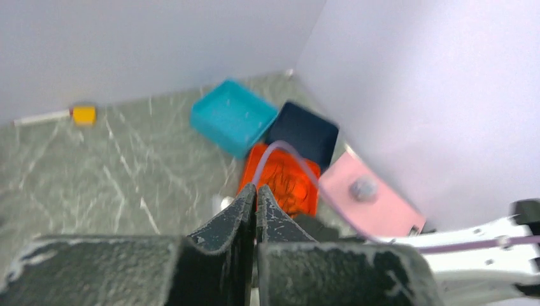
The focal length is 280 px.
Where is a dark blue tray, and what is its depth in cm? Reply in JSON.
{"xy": [298, 127], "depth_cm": 85.6}
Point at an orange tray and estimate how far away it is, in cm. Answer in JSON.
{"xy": [284, 176], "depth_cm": 72.7}
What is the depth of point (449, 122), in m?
0.674
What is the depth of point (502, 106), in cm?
58.3
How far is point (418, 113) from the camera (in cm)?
72.6
